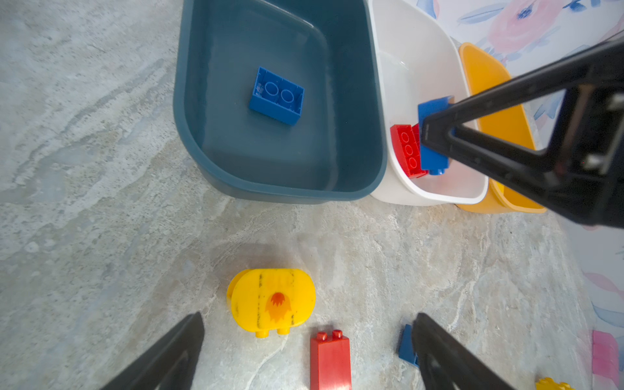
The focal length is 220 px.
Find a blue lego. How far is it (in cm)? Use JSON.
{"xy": [276, 95], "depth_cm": 20.7}
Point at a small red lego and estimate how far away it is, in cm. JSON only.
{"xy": [330, 352], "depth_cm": 18.3}
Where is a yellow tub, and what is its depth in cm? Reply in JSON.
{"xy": [479, 61], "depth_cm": 36.0}
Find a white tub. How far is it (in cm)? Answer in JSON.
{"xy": [419, 62], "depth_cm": 33.8}
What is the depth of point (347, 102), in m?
0.24
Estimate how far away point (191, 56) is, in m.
0.14
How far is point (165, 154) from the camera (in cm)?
17.7
